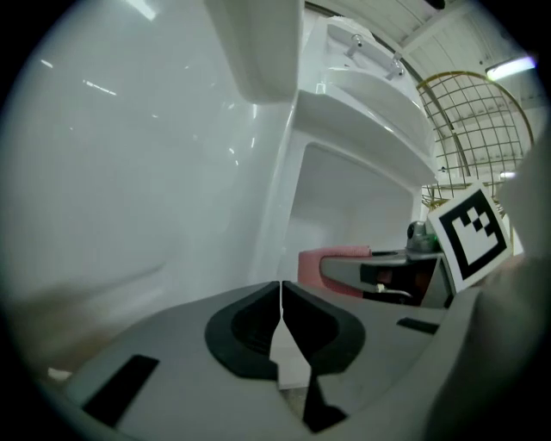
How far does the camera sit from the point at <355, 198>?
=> The point at <355, 198> sits about 11.5 in away.
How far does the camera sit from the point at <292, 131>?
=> The point at <292, 131> sits about 5.4 in away.
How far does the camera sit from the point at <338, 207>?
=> The point at <338, 207> sits about 12.8 in away.
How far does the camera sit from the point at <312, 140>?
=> The point at <312, 140> sits about 5.7 in away.
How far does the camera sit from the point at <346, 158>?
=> The point at <346, 158> sits about 6.2 in away.
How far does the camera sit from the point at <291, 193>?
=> The point at <291, 193> sits about 5.6 in away.
